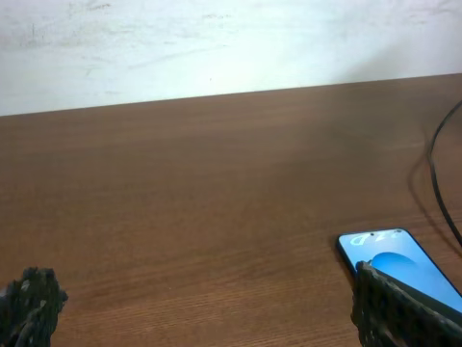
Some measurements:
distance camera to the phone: 29.8 cm
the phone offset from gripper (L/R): right by 17.3 cm
